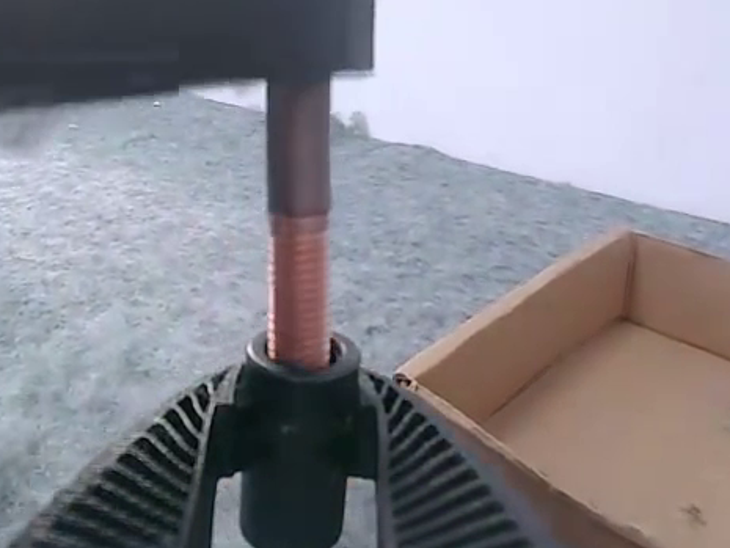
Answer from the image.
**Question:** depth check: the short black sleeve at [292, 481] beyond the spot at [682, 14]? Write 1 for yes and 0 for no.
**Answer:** 0

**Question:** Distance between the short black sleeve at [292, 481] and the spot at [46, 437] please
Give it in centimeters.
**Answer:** 14.2

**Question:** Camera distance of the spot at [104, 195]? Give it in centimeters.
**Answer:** 40.2

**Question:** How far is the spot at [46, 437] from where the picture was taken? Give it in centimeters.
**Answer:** 22.6

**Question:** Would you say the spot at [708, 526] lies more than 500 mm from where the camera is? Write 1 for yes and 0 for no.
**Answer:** 0

